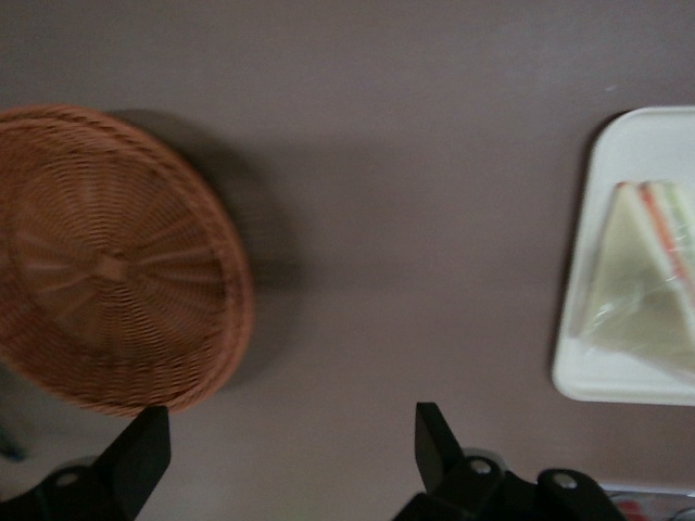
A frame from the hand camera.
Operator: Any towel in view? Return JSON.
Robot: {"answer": false}
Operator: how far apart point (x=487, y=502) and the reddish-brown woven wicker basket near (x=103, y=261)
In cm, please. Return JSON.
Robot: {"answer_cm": 41.3}
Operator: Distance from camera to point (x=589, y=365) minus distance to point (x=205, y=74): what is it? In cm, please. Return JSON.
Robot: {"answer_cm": 5.6}
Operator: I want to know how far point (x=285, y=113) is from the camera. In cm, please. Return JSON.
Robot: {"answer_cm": 34.9}
